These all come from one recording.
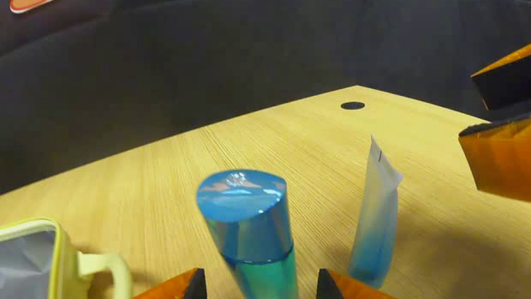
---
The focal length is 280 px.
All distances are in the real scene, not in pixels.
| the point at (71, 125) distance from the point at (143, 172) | 22.6 cm. |
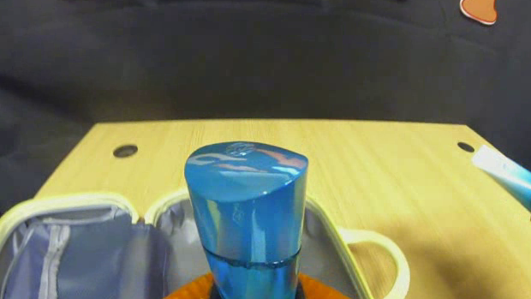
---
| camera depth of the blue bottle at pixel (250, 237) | 7.8 cm. |
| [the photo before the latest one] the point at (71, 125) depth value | 47.7 cm. |
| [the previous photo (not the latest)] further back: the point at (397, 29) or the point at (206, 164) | The point at (397, 29). |
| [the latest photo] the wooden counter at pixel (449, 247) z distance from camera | 33.6 cm. |
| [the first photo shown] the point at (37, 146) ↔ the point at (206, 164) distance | 40.8 cm. |
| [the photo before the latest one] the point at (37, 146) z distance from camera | 45.3 cm. |
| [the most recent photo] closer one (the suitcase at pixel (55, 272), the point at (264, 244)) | The point at (264, 244). |
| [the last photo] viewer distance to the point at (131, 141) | 58.1 cm. |
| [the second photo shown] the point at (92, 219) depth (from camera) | 30.1 cm. |
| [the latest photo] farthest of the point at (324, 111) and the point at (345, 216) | The point at (324, 111). |
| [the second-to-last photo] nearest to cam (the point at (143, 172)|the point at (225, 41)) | The point at (143, 172). |
